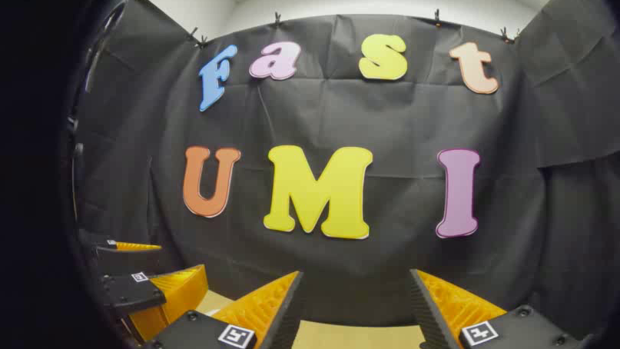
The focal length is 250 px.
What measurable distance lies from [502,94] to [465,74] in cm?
18.3

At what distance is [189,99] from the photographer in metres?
1.198

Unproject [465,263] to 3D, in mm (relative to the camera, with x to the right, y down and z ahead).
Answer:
(510, 337, 672)

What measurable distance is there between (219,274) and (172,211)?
0.423 meters

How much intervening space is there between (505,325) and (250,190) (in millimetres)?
938

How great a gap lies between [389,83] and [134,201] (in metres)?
1.380

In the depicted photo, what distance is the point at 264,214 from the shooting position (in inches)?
35.30

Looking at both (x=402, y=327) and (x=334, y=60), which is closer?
(x=402, y=327)

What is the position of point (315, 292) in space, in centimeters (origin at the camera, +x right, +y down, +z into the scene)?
(0.6, 45.9, 78.3)

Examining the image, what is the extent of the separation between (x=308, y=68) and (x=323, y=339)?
1.163 meters

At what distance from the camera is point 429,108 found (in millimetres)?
801

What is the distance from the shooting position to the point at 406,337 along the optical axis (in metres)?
0.634

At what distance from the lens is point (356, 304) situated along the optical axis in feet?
2.430

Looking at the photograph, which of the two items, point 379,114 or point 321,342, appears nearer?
point 321,342

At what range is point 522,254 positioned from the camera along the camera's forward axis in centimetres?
63.2

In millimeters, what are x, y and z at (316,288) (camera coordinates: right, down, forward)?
(12, 441, 782)

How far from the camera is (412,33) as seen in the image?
34.28 inches

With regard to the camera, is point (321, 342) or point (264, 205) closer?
point (321, 342)

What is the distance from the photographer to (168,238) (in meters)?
1.097

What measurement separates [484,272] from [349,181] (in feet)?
1.993

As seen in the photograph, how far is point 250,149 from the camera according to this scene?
0.979 m
